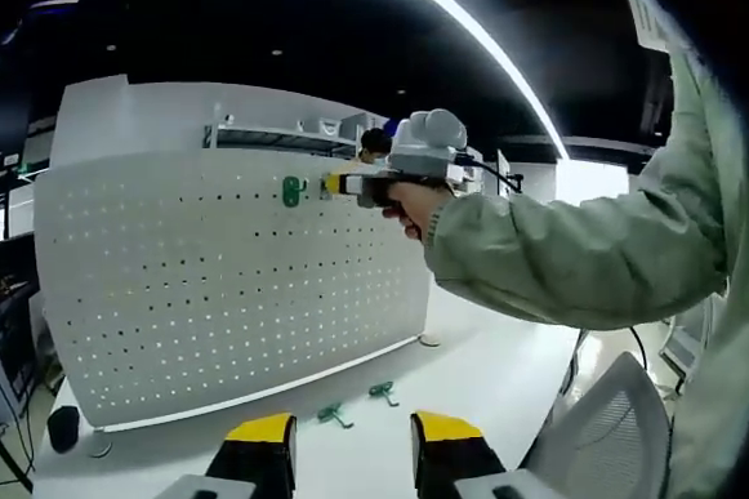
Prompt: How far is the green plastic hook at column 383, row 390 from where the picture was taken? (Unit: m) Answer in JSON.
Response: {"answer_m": 0.422}

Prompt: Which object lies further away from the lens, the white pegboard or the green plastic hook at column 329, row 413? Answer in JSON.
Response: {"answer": "green plastic hook"}

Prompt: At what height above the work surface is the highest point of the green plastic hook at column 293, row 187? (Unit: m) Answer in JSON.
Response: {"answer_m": 0.327}

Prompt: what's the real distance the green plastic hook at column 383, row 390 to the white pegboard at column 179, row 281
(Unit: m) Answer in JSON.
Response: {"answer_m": 0.343}

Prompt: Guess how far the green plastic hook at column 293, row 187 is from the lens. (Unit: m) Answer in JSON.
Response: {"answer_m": 0.357}

